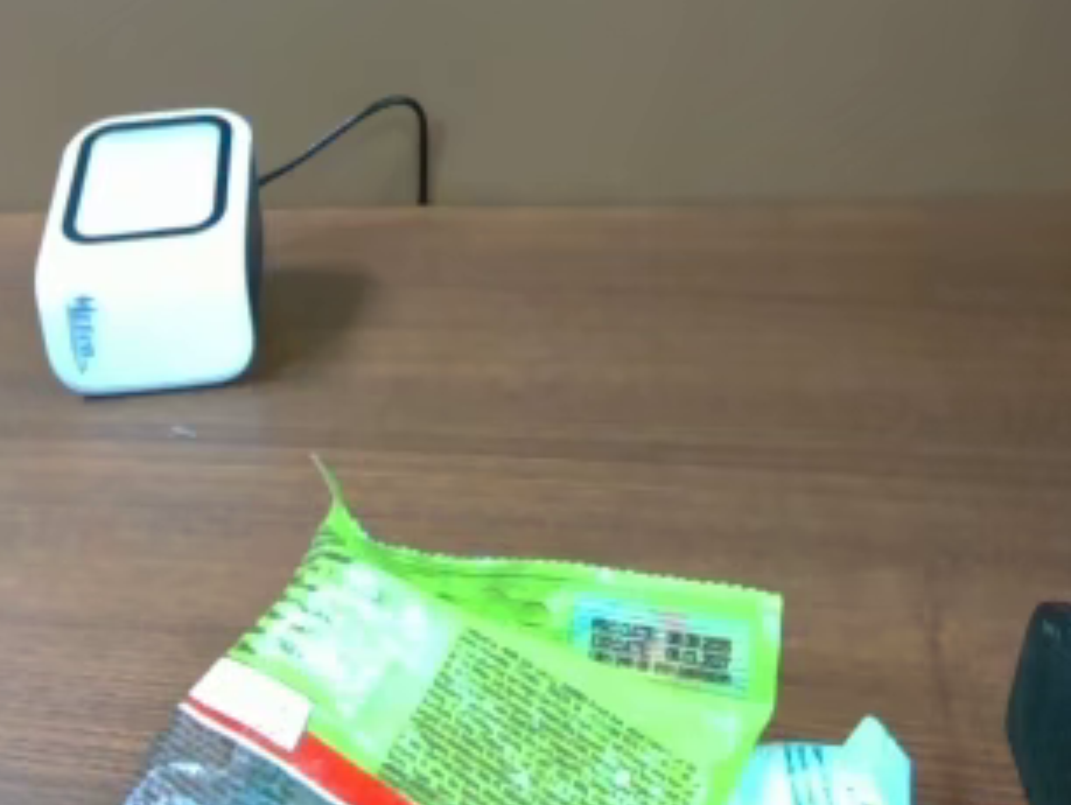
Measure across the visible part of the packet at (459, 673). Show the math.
Physical size: about 13.1 cm
Endpoints: (208, 673), (775, 673)
Size in pixels = 775 - 208 = 567 px
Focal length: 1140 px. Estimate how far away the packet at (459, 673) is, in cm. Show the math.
Distance = focal length * physical size / size in pixels = 1140 * 13.1 / 567 = 26.3 cm
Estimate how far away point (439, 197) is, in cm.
64.6
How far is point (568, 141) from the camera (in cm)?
61.9
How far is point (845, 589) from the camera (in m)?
0.356
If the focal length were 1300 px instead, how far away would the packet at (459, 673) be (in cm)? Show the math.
Distance = focal length * physical size / size in pixels = 1300 * 13.1 / 567 = 30.0 cm
